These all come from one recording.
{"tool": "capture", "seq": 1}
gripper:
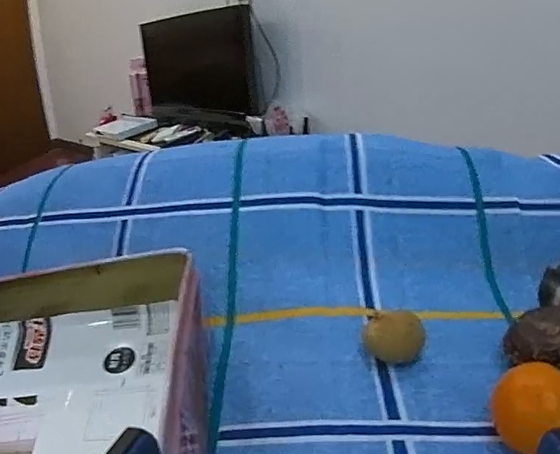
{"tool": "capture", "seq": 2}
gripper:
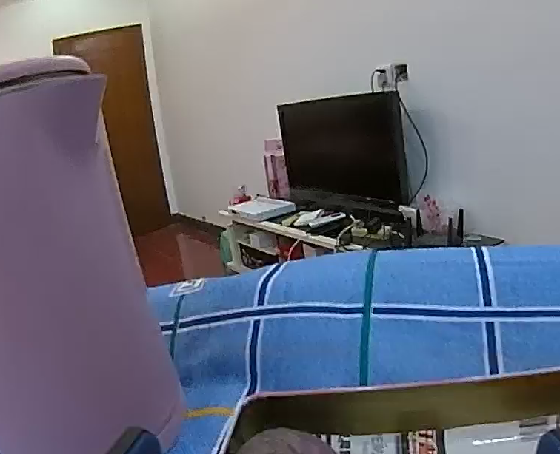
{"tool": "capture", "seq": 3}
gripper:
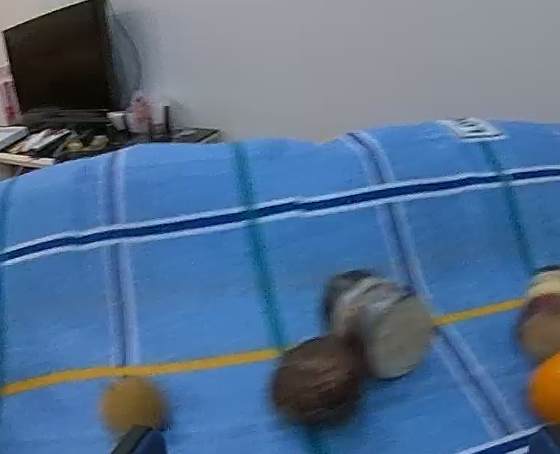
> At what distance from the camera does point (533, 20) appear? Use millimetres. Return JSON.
{"estimate_mm": 865}
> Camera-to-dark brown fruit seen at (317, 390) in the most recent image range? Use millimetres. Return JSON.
{"estimate_mm": 159}
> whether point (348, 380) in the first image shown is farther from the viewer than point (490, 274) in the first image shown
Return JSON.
{"estimate": false}
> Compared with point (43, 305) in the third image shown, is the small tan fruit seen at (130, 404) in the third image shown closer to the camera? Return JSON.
{"estimate": true}
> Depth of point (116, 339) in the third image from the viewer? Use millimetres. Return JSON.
{"estimate_mm": 215}
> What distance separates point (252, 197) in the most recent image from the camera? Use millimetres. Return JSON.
{"estimate_mm": 249}
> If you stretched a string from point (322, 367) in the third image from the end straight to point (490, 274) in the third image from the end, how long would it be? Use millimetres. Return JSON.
{"estimate_mm": 121}
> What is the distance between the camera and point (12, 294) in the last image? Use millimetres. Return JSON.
{"estimate_mm": 226}
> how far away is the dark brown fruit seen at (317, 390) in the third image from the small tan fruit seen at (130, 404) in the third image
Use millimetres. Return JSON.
{"estimate_mm": 75}
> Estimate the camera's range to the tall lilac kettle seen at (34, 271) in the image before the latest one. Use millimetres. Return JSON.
{"estimate_mm": 191}
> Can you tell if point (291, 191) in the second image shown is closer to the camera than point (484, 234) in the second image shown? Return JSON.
{"estimate": false}
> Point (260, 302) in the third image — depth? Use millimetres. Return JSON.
{"estimate_mm": 228}
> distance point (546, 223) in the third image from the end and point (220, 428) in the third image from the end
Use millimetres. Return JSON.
{"estimate_mm": 229}
